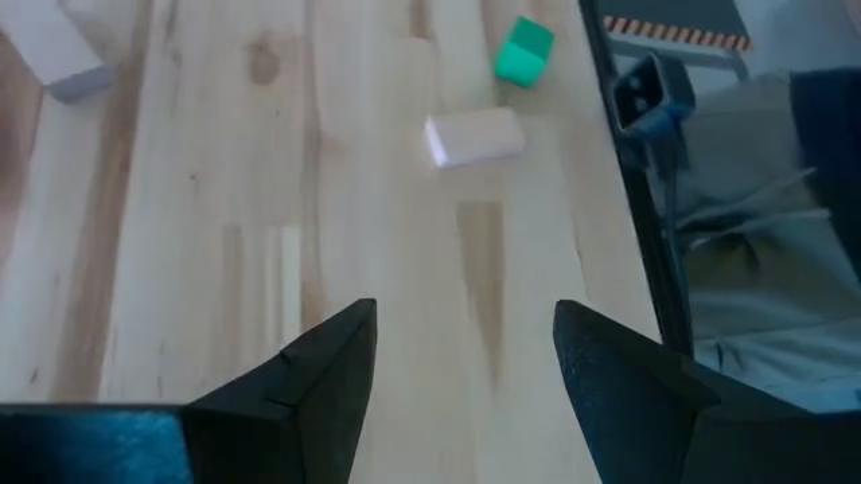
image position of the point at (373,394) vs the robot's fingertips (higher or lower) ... Lower.
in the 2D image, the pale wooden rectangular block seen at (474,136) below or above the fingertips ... Above.
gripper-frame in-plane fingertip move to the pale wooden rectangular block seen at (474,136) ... 0.6 in to the right and 1.0 in up.
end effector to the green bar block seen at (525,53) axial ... 9.0 in.
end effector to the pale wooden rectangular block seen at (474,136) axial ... 7.9 in.
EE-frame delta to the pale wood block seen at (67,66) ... 7.8 in to the left, 2.6 in up and 5.6 in forward.
